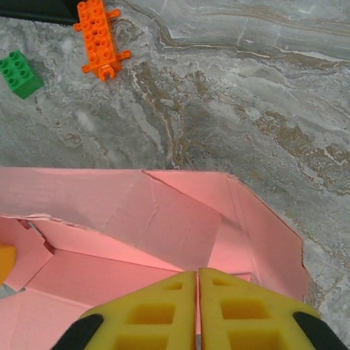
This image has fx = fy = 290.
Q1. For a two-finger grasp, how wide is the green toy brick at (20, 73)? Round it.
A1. 3 centimetres

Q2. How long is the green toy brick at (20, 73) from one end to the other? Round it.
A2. 5 centimetres

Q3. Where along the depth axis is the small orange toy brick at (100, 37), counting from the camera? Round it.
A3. 33 centimetres

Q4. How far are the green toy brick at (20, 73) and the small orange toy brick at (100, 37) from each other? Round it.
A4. 10 centimetres

